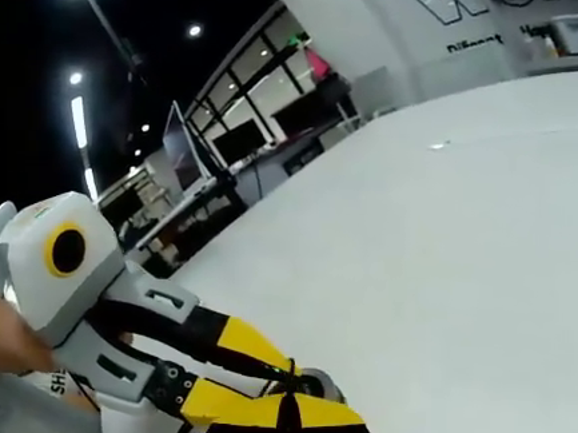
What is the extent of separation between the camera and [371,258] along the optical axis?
239 mm

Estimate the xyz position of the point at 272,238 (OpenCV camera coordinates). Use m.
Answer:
(-0.024, 0.032, 0.415)

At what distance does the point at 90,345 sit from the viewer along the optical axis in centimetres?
10.2

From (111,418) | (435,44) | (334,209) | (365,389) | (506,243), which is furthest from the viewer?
(435,44)

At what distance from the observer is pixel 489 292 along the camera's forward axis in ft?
0.450

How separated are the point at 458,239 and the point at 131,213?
302.0 centimetres

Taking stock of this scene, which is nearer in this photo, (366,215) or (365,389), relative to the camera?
(365,389)

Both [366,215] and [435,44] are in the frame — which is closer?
[366,215]

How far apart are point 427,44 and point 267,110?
7.387 feet

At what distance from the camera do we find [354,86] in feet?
6.854

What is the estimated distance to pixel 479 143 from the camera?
1.080ft

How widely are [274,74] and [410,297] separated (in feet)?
11.319

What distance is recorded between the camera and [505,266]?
14.4 cm

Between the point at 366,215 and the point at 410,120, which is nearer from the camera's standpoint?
the point at 366,215

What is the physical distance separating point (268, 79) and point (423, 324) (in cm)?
352.6

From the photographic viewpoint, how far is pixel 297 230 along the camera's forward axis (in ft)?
1.277

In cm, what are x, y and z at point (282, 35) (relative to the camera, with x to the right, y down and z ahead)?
(-7.1, -207.8, 275.2)

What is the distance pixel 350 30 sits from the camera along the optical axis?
1834 mm

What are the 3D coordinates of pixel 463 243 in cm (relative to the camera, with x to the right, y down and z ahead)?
(13.4, 1.7, 18.7)

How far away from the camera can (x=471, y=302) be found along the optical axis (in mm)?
139

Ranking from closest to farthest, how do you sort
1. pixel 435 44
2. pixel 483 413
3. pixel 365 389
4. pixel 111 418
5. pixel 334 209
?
pixel 483 413, pixel 365 389, pixel 111 418, pixel 334 209, pixel 435 44

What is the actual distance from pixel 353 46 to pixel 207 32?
71.92 inches

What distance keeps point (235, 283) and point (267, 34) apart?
10.997 feet
